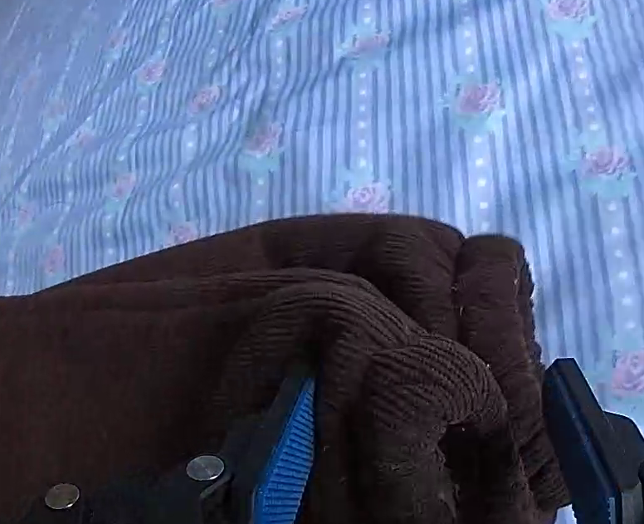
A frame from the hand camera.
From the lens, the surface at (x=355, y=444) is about 11.1 cm away.
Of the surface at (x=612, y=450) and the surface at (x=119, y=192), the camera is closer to the surface at (x=612, y=450).
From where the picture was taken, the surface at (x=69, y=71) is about 35.5 cm away.
